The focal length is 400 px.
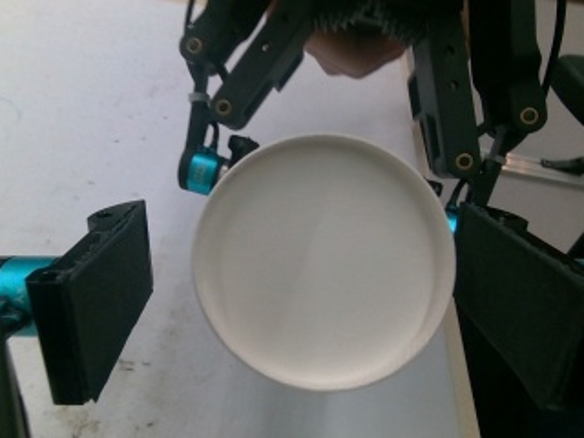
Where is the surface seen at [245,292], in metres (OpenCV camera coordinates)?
(-0.010, 0.015, 0.080)

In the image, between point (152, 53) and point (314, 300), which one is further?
point (152, 53)

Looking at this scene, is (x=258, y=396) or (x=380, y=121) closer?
(x=258, y=396)

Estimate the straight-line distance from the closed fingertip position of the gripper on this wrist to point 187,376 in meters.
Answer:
0.12

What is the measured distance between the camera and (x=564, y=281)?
0.07m

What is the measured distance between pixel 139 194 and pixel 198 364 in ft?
0.39

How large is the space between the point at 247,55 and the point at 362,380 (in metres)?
0.10

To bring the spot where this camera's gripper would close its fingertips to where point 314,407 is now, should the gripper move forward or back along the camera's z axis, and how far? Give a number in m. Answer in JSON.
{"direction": "forward", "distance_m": 0.076}

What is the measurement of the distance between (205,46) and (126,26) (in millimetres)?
317

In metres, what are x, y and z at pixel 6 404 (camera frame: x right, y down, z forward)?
(-0.035, 0.023, 0.046)

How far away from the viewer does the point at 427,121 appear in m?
0.14

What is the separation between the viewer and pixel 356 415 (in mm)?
190

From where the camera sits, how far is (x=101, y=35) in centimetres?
36.7

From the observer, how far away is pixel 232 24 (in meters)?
0.13

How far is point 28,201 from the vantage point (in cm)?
24.0

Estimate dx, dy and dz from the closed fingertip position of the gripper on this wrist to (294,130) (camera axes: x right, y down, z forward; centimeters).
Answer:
(0.0, -7.7, 19.9)

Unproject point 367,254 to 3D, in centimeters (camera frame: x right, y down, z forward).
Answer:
(1.5, 0.7, 8.1)

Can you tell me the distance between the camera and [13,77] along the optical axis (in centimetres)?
31.4

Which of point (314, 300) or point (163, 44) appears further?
point (163, 44)

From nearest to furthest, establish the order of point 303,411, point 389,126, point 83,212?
point 303,411
point 83,212
point 389,126

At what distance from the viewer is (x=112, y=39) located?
36.5 cm

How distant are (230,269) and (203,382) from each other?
13.4cm

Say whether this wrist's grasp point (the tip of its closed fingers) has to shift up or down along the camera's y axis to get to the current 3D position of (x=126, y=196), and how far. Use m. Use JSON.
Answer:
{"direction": "up", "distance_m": 0.022}

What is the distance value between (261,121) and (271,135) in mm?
18

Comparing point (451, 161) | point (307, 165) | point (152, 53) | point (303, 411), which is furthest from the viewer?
point (152, 53)

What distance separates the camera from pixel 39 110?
0.29 meters
